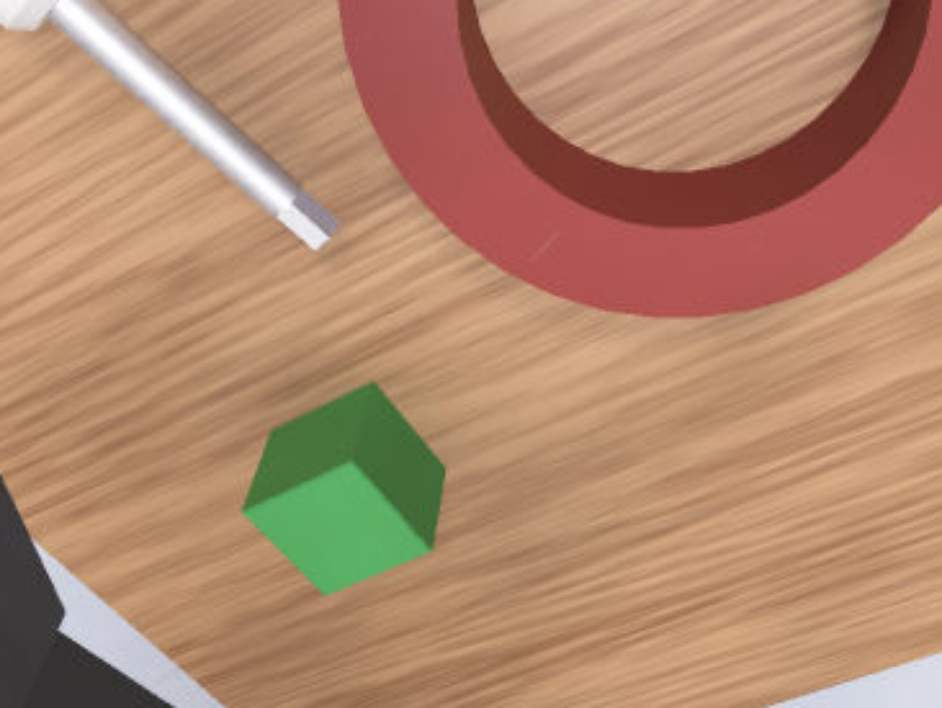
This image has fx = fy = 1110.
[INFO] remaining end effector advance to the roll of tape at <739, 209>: 109 mm
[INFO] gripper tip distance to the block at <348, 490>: 140 mm
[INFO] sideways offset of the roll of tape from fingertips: 28 mm to the right
